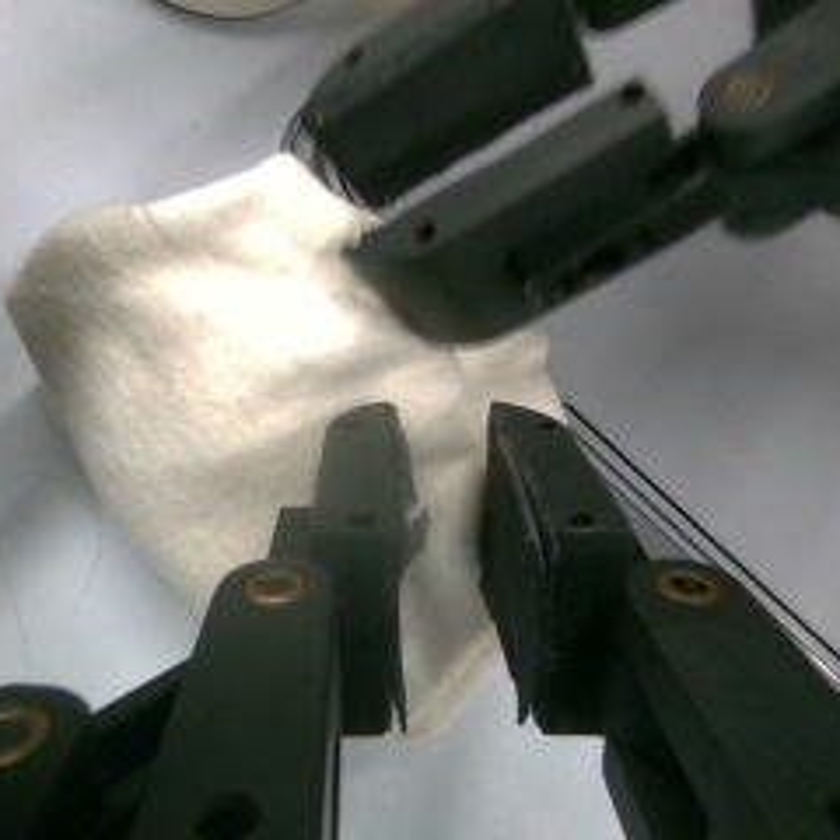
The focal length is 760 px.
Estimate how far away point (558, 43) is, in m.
0.11
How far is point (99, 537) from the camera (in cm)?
11.8
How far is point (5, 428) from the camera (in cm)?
11.9
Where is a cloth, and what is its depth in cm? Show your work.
Location: (211, 334)
Endpoints: (171, 582), (377, 295)
Size in the image = sqrt((377 - 171)**2 + (582 - 295)**2) = 353 px
Physical size ~ 4.4 cm
Depth = focal length * physical size / size in the image = 760 * 4.4 / 353 = 9.5 cm
